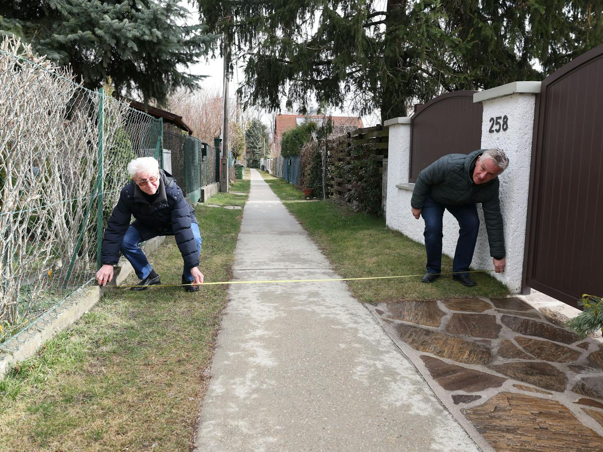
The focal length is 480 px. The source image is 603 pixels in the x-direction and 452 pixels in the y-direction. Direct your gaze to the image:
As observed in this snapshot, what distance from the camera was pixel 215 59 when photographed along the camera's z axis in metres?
10.5

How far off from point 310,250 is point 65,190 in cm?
368

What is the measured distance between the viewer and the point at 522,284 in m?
4.72

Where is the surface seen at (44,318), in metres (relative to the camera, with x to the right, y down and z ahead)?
(-1.81, 0.65, 3.46)

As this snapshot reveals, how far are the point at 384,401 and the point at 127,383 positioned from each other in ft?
4.86

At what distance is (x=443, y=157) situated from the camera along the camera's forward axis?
4891 millimetres

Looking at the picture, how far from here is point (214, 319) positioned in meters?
4.02

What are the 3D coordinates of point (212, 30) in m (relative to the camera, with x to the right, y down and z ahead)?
(-1.91, -4.20, 10.33)

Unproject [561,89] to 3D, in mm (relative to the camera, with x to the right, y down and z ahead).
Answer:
(2250, -1187, 4128)

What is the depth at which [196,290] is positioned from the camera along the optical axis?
4752 mm

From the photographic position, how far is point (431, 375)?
301 centimetres

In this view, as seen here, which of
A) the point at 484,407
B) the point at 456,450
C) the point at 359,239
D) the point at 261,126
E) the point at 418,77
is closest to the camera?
the point at 456,450

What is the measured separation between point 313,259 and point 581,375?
3.87 meters

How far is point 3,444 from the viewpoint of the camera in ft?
7.23

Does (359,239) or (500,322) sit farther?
(359,239)

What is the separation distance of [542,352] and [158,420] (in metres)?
2.56

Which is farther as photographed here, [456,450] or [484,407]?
[484,407]

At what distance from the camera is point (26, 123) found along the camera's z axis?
3.33 m

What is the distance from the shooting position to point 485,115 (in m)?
5.08

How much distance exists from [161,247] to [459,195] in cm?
417

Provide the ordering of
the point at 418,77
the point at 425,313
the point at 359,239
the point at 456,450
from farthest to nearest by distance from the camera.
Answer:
the point at 418,77
the point at 359,239
the point at 425,313
the point at 456,450

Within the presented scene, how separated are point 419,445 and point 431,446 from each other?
0.17ft

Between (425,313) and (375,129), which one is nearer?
(425,313)
